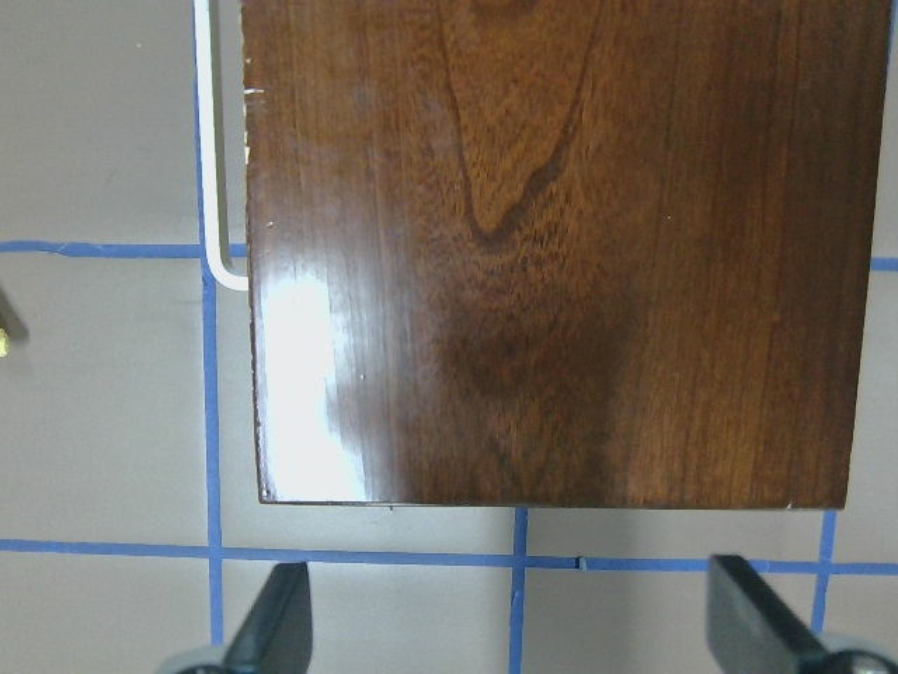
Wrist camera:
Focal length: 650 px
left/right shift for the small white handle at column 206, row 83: Left by 5.3 inches.
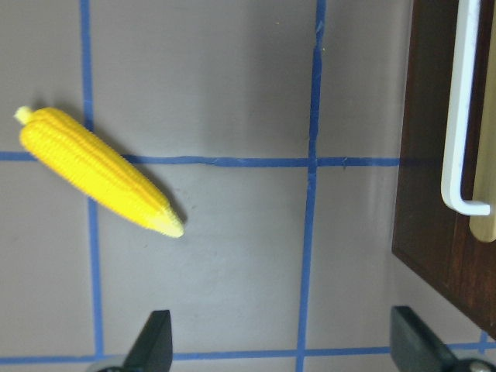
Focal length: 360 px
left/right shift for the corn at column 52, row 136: Left by 8.0 inches.
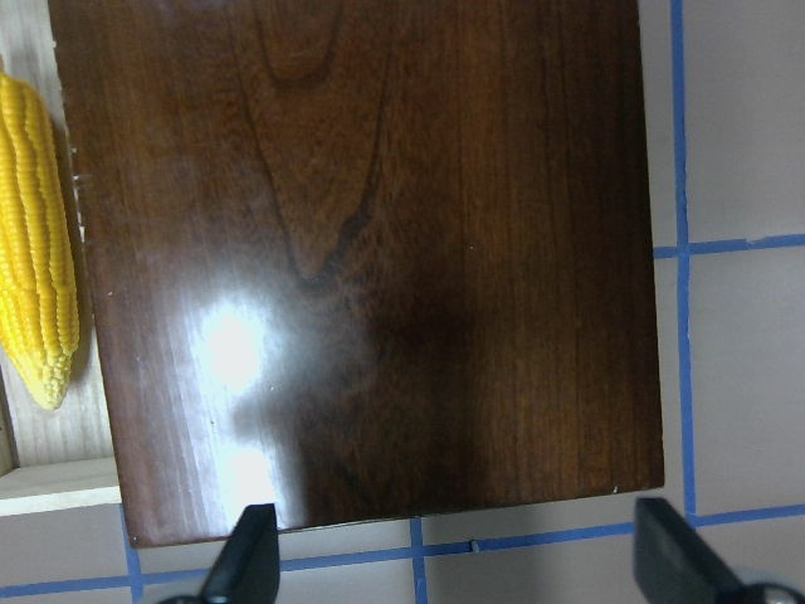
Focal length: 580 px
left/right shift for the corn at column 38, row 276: Left by 9.6 inches.
